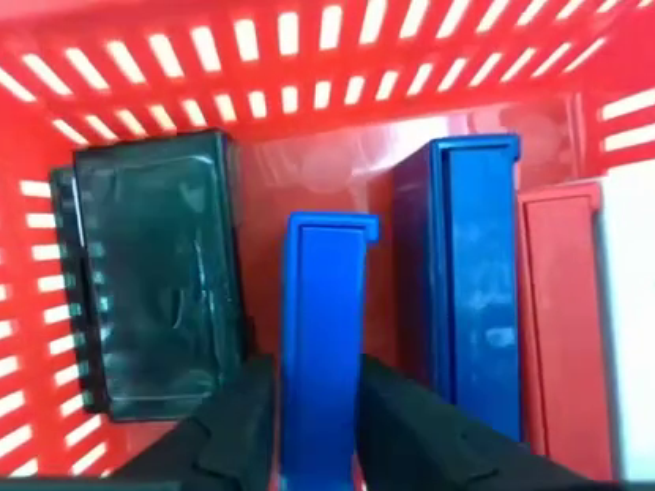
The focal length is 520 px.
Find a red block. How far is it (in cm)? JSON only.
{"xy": [553, 318], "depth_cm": 9.3}
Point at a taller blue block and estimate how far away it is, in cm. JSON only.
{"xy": [471, 269], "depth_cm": 9.2}
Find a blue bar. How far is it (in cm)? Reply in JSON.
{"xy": [321, 338], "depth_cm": 8.5}
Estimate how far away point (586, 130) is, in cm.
12.2
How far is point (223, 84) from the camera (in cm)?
9.9
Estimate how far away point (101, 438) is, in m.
0.128
